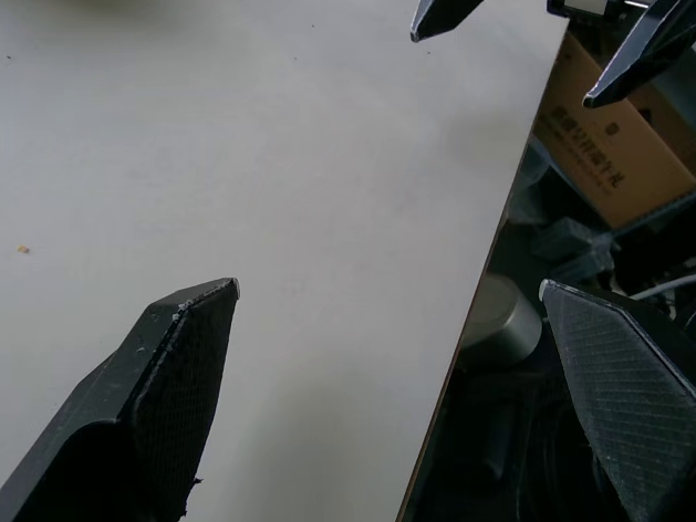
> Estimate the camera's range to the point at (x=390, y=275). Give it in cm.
~17.3 cm
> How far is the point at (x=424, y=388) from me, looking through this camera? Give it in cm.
~15.1 cm
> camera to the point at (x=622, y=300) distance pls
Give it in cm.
~7.8 cm
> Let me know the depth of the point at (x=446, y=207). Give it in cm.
~20.1 cm
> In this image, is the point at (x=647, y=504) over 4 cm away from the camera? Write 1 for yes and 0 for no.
1
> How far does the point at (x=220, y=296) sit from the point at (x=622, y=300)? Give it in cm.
~7.6 cm
